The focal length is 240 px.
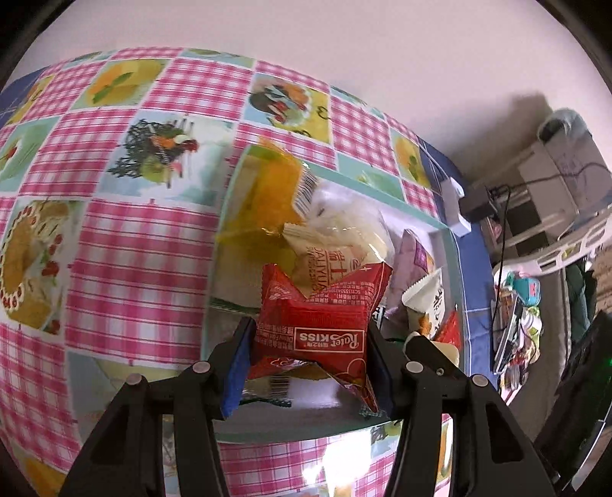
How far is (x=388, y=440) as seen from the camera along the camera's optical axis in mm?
183

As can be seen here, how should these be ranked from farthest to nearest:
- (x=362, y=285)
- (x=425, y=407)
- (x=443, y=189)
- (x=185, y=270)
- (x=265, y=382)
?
(x=443, y=189)
(x=185, y=270)
(x=265, y=382)
(x=362, y=285)
(x=425, y=407)

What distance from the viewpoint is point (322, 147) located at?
26.1 cm

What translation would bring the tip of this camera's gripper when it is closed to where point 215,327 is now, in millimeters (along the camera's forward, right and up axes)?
(18, -61, -9)

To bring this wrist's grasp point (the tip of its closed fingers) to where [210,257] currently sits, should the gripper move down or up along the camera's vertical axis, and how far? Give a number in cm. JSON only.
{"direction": "up", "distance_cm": 3.9}

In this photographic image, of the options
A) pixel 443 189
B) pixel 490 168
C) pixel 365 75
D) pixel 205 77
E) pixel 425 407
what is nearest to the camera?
pixel 425 407

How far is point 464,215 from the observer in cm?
33.2

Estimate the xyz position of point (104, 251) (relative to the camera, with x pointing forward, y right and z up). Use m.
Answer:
(0.130, -0.151, 0.009)

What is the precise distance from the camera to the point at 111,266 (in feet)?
0.43

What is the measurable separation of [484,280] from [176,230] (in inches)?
20.28

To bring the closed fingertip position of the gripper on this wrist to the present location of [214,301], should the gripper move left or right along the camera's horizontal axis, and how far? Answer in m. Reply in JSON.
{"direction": "left", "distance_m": 0.063}

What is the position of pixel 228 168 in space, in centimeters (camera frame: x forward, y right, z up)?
(19.9, -7.1, 8.8)

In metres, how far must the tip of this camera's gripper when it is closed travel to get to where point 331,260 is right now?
0.04

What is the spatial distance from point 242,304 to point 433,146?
1.805 ft

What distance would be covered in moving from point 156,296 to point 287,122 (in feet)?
0.78

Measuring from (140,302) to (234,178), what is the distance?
11.4 cm

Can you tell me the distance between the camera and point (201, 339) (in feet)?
0.48

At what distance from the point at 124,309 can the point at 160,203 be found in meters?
0.09

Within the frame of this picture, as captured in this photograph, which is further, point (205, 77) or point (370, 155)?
point (370, 155)

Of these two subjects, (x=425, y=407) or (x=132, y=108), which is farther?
(x=132, y=108)

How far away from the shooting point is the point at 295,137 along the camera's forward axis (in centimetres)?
24.7

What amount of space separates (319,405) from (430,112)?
0.53m

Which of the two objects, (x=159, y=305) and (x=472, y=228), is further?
(x=472, y=228)

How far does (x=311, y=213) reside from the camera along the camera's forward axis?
6.75 inches

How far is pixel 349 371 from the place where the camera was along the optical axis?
8.4 cm

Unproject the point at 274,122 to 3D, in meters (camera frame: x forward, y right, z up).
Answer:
(0.239, -0.036, 0.164)

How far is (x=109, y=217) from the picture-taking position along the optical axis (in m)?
0.14
